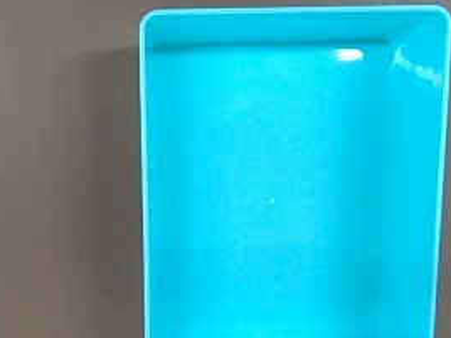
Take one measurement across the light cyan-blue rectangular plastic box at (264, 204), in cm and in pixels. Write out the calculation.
Real size ~ 25.9 cm
Endpoints: (144, 207), (440, 202)
Apparent size = sqrt((440 - 144)**2 + (207 - 202)**2) = 296 px
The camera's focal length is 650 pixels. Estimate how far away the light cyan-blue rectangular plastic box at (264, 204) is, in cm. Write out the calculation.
Depth = focal length * real size / apparent size = 650 * 25.9 / 296 = 56.9 cm
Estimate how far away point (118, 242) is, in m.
0.629
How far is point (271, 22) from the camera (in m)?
0.525
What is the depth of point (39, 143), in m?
0.613
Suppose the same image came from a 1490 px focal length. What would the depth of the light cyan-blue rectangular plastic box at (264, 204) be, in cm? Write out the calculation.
Depth = focal length * real size / apparent size = 1490 * 25.9 / 296 = 130.4 cm
